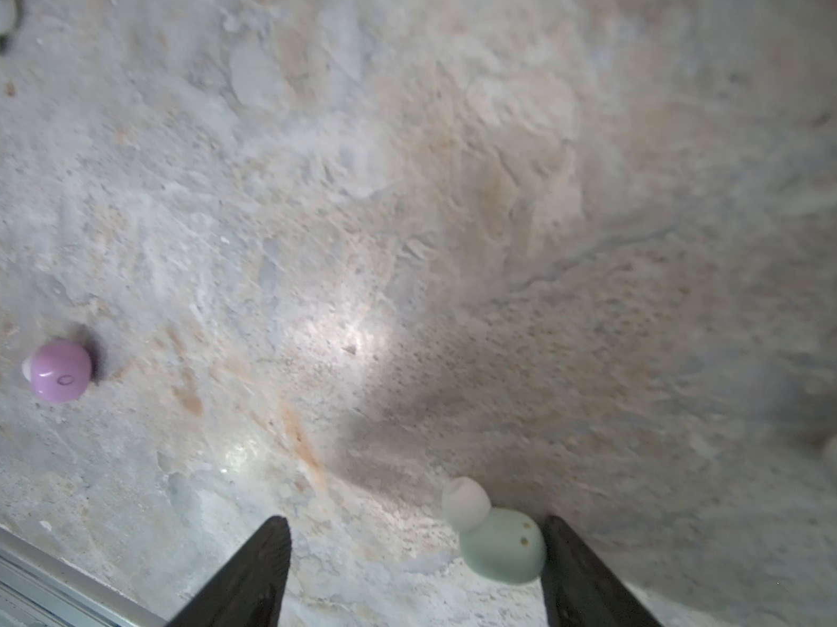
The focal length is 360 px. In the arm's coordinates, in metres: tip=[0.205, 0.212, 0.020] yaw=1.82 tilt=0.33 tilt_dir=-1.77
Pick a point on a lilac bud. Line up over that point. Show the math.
Lilac bud: at (59, 371)
Going straight down, the gripper lands at: (421, 503)
Error right in the picture ≈ -0.121 m
Error up in the picture ≈ 0.029 m
Picture right, in the arm's axes = (cos(yaw), sin(yaw)) = (cos(1.82), sin(1.82)) = (-0.247, 0.969)
Picture up, in the arm's axes = (-sin(yaw), cos(yaw)) = (-0.969, -0.247)
Move = error right * picture right + error up * picture up = -0.121 * (-0.247, 0.969) + 0.029 * (-0.969, -0.247) = (0.002, -0.124) m
Target = tip + move = (0.205, 0.212) + (0.002, -0.124) = (0.207, 0.088) m
Distance to move = sqrt(0.002^2 + (-0.124)^2) = 0.124 m
Lined up before the move (within 0.02 m)? 0.124 >= 0.02, so no
